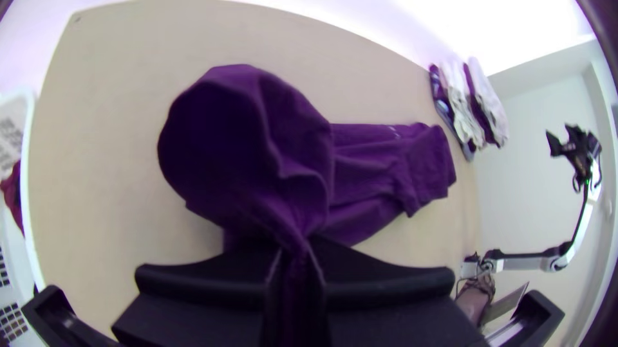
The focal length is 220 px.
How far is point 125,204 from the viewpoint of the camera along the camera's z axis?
0.176 meters

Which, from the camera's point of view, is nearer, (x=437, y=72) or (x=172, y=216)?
(x=172, y=216)

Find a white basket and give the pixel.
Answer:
(11,266)

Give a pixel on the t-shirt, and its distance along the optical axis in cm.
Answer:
(393, 168), 33.1 cm

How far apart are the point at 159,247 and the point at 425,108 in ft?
2.131

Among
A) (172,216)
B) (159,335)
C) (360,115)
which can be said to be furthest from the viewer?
(360,115)

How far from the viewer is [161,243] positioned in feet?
0.620

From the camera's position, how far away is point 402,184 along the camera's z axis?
0.332m

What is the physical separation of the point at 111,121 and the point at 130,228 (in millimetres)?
118

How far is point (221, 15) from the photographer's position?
0.848 ft

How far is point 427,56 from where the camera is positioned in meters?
0.569

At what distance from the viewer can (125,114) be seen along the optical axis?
18.6cm

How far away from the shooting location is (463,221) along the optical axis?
22.12 inches

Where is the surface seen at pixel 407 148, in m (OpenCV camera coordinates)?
(0.199, -0.052, 0.349)

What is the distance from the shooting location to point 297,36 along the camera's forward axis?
1.060 ft

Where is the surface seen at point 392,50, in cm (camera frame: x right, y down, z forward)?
(26.9, -34.8, 49.0)

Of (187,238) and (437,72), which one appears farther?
(437,72)

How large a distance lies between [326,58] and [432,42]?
465mm

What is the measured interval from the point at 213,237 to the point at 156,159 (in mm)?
102
